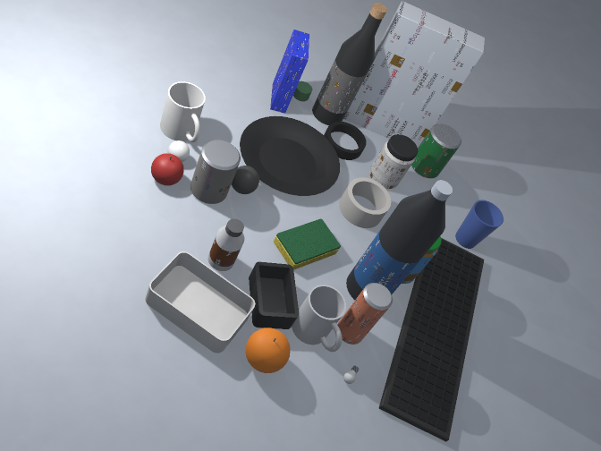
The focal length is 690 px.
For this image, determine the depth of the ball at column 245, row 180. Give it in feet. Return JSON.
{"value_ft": 4}

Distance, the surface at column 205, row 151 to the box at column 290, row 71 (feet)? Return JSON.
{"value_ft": 1}

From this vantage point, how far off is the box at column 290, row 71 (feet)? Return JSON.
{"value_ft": 5}

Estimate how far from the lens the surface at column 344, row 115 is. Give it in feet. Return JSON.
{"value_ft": 5}

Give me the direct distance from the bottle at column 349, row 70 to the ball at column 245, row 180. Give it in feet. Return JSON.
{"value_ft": 1}

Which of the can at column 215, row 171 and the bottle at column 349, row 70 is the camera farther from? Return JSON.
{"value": "bottle"}

